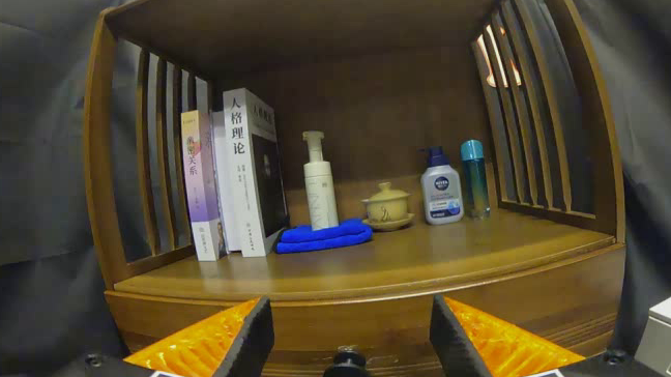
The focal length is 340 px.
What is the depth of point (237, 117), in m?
0.452
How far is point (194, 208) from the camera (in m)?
0.421
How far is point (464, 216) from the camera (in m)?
0.533
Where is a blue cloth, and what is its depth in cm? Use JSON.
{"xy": [301, 240], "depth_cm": 43.6}
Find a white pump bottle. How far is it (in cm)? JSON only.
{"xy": [320, 192], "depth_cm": 51.5}
